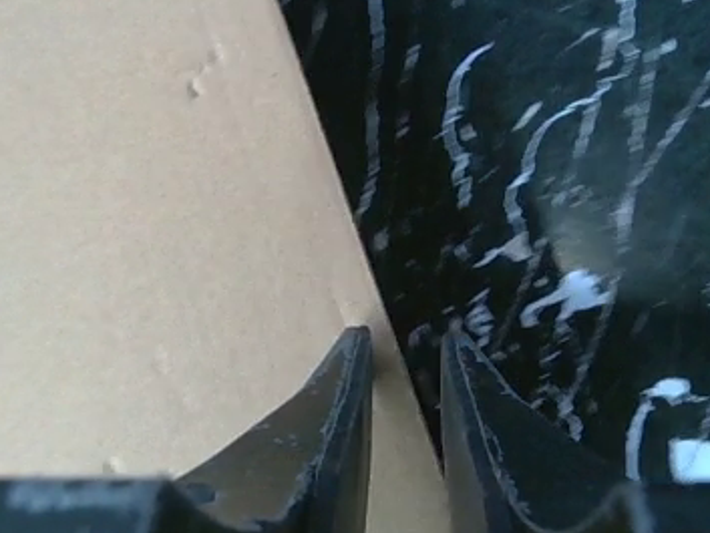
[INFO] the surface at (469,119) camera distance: 19.5 centimetres.
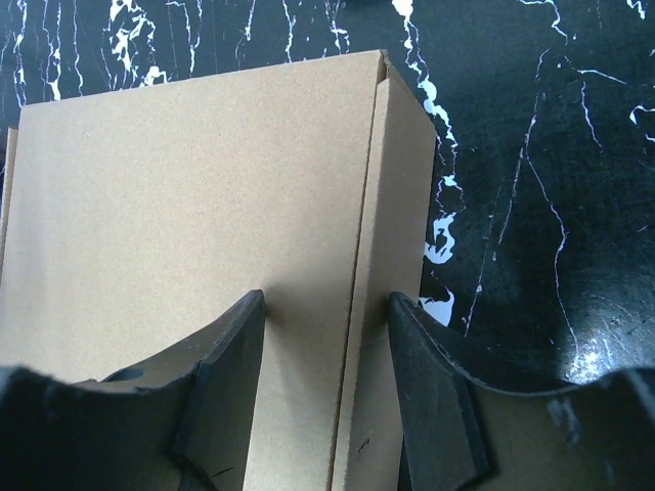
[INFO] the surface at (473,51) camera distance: 17.7 centimetres.
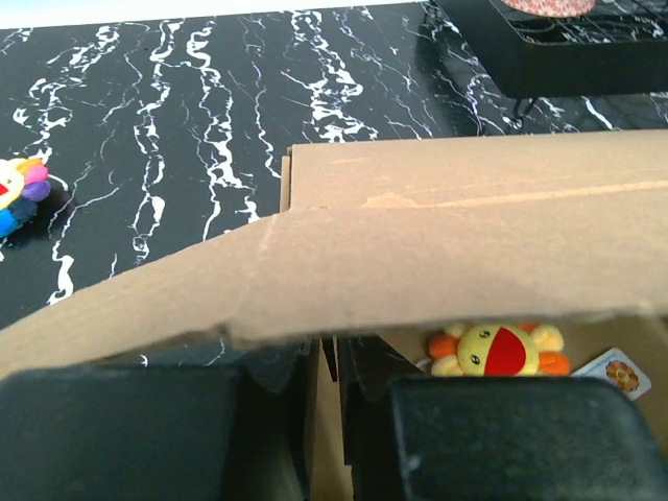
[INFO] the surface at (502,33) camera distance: 35.4 centimetres.
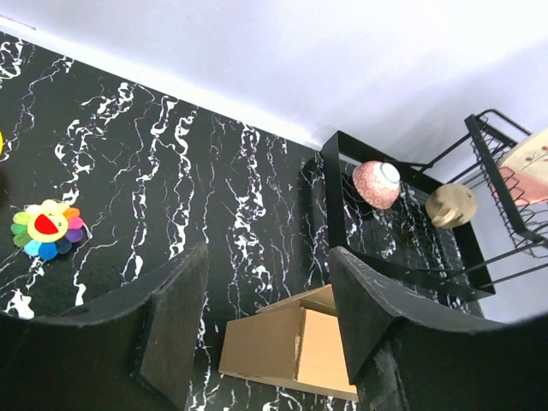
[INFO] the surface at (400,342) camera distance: 7.2 centimetres.
